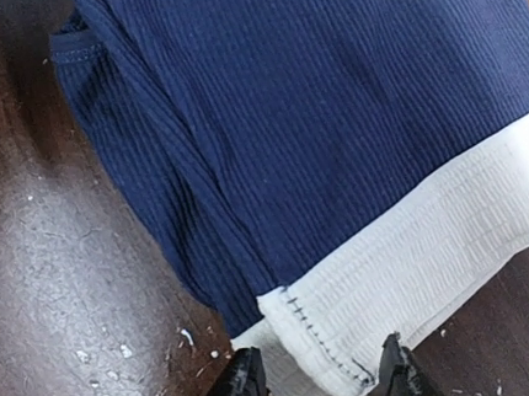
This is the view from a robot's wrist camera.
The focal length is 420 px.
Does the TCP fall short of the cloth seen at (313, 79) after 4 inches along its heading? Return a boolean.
false
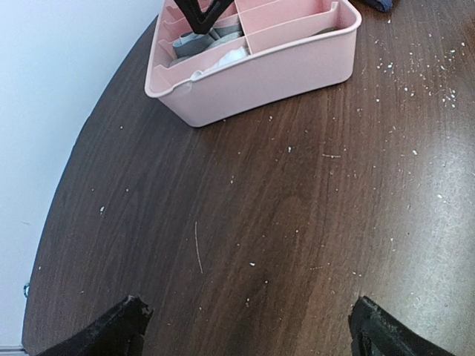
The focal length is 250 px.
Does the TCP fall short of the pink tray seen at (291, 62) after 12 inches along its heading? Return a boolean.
false
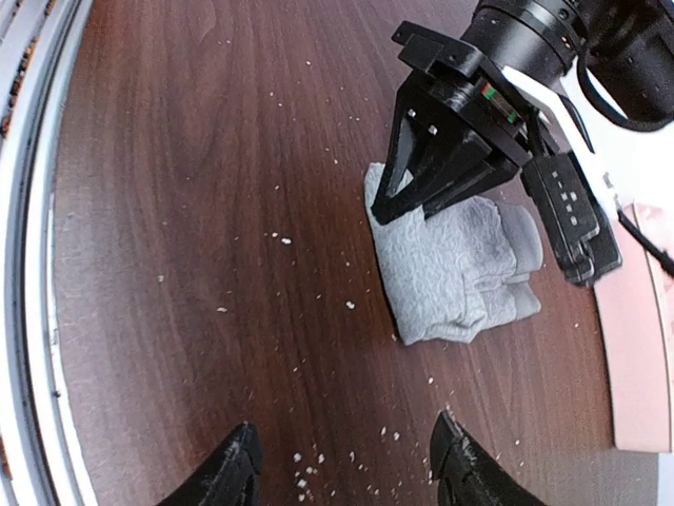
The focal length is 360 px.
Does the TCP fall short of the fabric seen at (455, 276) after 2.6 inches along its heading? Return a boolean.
true
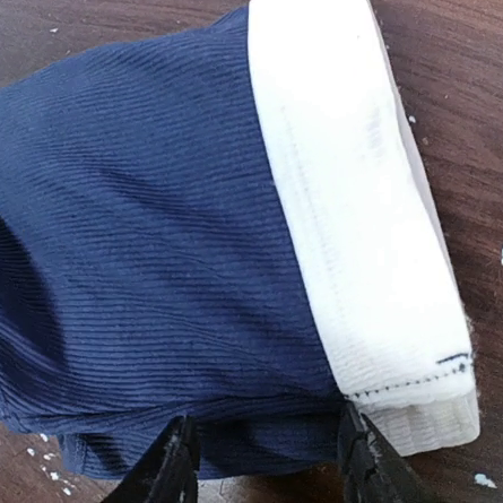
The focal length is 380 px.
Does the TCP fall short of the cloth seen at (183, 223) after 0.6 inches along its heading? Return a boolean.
true
